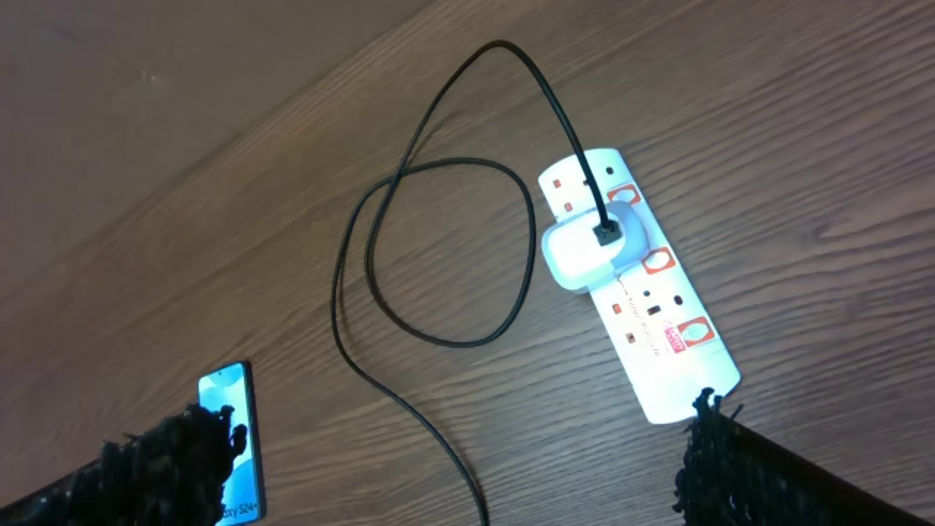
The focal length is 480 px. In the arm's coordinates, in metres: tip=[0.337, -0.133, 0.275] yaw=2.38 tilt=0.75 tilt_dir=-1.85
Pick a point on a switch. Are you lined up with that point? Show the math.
Switch: pixel (658, 263)
Going straight down, the gripper lands at: (619, 386)
Gap right in the picture ≈ 0.034 m
Gap up in the picture ≈ 0.085 m
Picture right, in the arm's axes = (cos(yaw), sin(yaw)) = (cos(2.38), sin(2.38)) = (-0.724, 0.690)
Picture up, in the arm's axes = (-sin(yaw), cos(yaw)) = (-0.690, -0.724)
Move = gap right × picture right + gap up × picture up = 0.034 × (-0.724, 0.690) + 0.085 × (-0.690, -0.724) = (-0.083, -0.038) m
Target = tip + move = (0.337, -0.133) + (-0.083, -0.038) = (0.254, -0.171) m
Length of the move = √((-0.083)² + (-0.038)²) = 0.091 m
Lined up (within 0.02 m)? 0.091 ≥ 0.02, so no
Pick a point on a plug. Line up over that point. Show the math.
Plug: pixel (582, 250)
Going straight down, the gripper lands at: (619, 386)
Gap right in the picture ≈ -0.013 m
Gap up in the picture ≈ 0.091 m
Picture right, in the arm's axes = (cos(yaw), sin(yaw)) = (cos(2.38), sin(2.38)) = (-0.724, 0.690)
Picture up, in the arm's axes = (-sin(yaw), cos(yaw)) = (-0.690, -0.724)
Move = gap right × picture right + gap up × picture up = -0.013 × (-0.724, 0.690) + 0.091 × (-0.690, -0.724) = (-0.053, -0.075) m
Target = tip + move = (0.337, -0.133) + (-0.053, -0.075) = (0.284, -0.208) m
Length of the move = √((-0.053)² + (-0.075)²) = 0.092 m
Lined up already (within 0.02 m)? 0.092 ≥ 0.02, so no
